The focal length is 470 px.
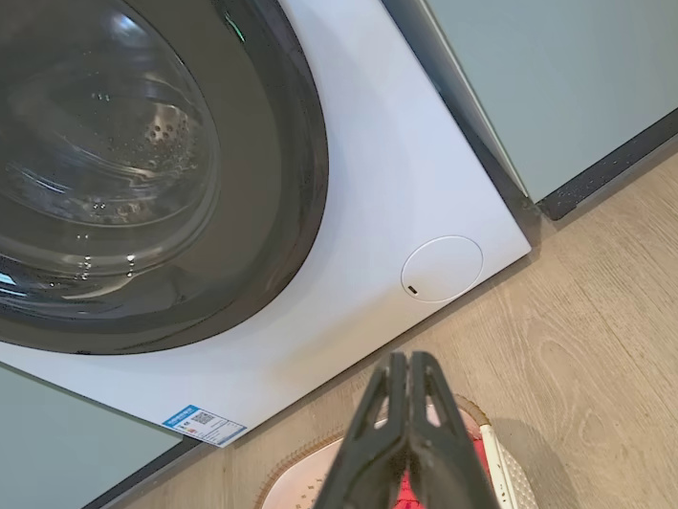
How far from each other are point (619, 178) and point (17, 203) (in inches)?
28.57

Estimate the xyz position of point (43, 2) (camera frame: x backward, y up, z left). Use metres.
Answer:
(-0.400, 0.194, 0.227)

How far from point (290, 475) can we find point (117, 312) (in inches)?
10.71

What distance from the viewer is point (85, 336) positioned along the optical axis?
580 millimetres

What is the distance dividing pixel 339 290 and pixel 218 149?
22.9 cm

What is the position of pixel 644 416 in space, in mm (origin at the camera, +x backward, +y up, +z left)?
(-433, -164, -308)

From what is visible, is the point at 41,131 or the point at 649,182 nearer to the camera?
the point at 41,131

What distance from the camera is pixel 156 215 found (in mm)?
541

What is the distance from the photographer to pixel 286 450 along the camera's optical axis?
0.742 meters

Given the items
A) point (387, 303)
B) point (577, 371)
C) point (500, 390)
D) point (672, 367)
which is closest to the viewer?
point (672, 367)

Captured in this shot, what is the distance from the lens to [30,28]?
417 mm

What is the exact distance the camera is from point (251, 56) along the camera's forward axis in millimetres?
395

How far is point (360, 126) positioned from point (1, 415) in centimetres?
64.4

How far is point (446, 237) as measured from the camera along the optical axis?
0.581 metres

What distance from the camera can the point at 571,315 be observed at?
553 millimetres

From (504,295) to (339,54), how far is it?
383mm

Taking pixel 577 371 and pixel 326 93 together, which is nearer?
pixel 326 93

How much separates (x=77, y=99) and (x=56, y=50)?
0.044 meters

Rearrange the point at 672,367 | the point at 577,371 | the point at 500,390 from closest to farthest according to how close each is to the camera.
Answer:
the point at 672,367, the point at 577,371, the point at 500,390

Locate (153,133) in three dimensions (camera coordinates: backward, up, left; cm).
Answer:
(-49.1, 11.6, 17.8)

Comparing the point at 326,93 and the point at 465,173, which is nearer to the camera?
the point at 326,93

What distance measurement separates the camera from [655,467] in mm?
399

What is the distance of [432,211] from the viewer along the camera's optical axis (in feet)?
1.819
